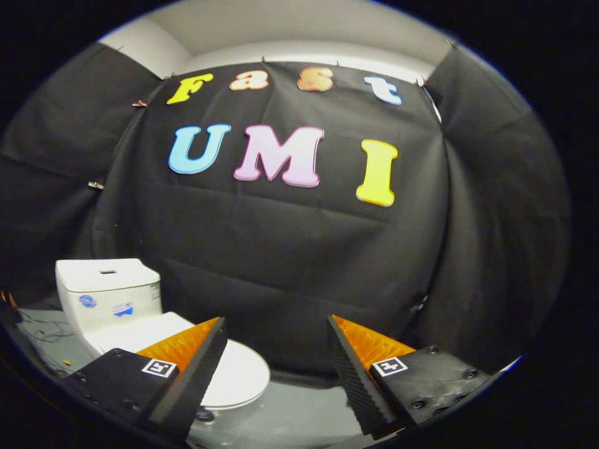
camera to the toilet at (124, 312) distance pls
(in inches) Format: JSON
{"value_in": 13.1}

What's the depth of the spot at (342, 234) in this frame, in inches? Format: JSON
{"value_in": 28.0}

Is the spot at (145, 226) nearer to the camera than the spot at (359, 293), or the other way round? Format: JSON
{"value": "spot at (359, 293)"}

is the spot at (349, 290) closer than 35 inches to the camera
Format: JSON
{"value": true}

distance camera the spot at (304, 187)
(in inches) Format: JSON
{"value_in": 29.0}

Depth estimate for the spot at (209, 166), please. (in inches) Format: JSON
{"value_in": 30.8}

